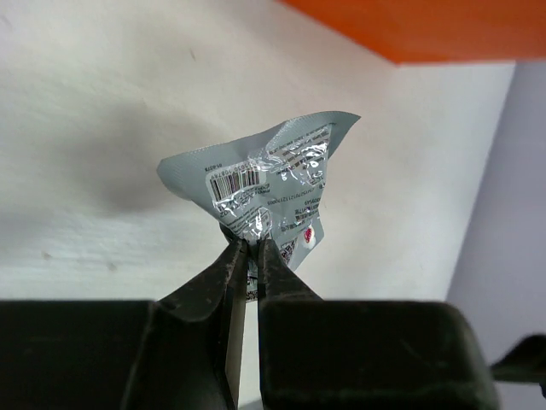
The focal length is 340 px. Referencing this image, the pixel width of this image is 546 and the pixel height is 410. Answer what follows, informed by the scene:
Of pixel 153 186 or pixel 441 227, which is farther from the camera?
pixel 441 227

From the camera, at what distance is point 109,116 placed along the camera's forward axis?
172mm

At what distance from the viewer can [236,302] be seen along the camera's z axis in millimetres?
112

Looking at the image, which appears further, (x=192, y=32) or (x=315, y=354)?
(x=192, y=32)

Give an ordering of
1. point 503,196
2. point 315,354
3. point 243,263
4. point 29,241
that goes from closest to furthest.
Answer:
point 315,354
point 243,263
point 29,241
point 503,196

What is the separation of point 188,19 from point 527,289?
0.845 meters

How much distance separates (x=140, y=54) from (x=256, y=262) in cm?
12.7

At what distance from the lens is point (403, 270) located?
0.527m

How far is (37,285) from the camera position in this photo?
0.546ft

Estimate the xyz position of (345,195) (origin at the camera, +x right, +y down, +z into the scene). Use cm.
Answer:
(8.4, -1.4, 35.4)

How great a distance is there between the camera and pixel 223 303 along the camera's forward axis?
0.274ft

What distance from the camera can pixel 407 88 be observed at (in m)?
0.397

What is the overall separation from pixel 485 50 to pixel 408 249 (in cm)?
31.9

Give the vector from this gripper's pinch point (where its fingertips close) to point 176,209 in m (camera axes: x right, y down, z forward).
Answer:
(-0.052, -0.016, 0.064)

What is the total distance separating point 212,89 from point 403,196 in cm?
33.8

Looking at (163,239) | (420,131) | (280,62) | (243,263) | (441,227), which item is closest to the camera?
(243,263)

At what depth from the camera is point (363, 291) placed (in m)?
0.440

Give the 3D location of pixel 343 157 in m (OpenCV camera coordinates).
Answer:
(0.077, -0.051, 0.334)

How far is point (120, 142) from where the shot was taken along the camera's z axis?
179 mm

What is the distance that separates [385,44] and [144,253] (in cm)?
26.6

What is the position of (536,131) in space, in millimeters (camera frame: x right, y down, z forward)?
(598, -171, 734)

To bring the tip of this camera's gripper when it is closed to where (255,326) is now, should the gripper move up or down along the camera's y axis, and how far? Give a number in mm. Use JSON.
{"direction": "down", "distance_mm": 88}

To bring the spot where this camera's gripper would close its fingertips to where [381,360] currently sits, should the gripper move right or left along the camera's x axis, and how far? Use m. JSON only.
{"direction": "right", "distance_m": 0.016}

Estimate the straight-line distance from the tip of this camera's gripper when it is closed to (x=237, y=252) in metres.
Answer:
0.026

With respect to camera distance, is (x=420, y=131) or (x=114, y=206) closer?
(x=114, y=206)

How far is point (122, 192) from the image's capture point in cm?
18.6

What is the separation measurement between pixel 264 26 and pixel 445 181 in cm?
47.0
